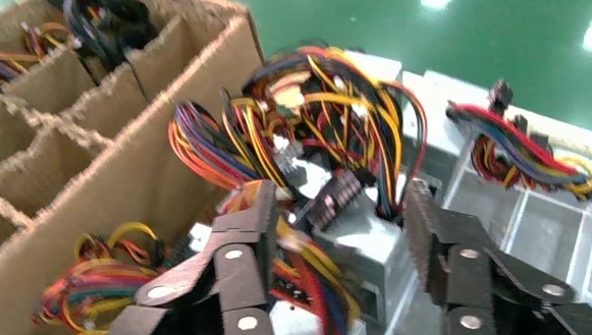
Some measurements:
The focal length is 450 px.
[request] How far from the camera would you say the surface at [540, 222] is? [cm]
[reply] 49.8
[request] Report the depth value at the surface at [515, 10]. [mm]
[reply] 2098
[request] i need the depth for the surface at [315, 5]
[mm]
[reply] 2207
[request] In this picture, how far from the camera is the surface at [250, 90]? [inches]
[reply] 17.6
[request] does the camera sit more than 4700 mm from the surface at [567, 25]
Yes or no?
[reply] No
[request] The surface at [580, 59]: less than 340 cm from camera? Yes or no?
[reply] Yes
